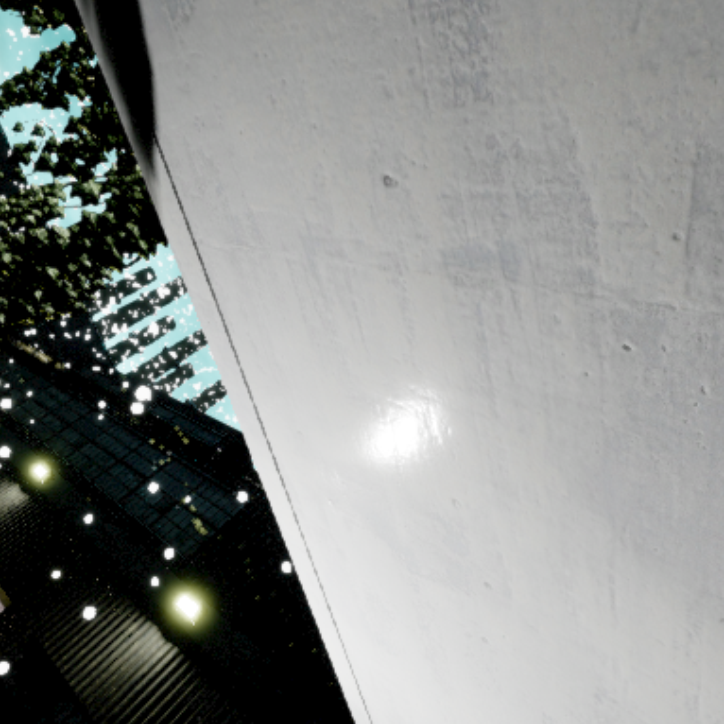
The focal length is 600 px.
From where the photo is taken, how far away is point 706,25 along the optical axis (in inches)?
48.1

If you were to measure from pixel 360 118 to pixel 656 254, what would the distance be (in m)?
1.00

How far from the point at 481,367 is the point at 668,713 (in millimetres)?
1624

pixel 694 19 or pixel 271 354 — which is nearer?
pixel 694 19

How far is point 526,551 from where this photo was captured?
8.79ft

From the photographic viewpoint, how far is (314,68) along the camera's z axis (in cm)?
194

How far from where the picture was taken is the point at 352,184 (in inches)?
84.1

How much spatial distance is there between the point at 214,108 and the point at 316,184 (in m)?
0.60

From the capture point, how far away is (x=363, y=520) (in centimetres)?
354

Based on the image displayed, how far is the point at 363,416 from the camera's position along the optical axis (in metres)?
2.95

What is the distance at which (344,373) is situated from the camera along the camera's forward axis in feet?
9.35

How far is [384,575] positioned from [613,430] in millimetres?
2126

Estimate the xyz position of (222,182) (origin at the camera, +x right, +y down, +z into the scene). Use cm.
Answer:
(-64, -83, 265)

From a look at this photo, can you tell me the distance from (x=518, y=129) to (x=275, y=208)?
47.4 inches

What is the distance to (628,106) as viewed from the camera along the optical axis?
4.62 feet

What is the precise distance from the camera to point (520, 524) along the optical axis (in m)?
2.61

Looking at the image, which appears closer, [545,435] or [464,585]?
[545,435]

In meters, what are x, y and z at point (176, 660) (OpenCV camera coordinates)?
(-2.65, 4.14, 9.04)

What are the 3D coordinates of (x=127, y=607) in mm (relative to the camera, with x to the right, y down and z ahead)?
(-3740, 3811, 9985)

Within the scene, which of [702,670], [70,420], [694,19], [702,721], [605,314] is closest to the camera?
[694,19]

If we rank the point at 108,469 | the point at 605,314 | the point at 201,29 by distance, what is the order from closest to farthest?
the point at 605,314
the point at 201,29
the point at 108,469

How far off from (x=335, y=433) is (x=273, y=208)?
4.14ft

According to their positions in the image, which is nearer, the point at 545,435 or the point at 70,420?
the point at 545,435
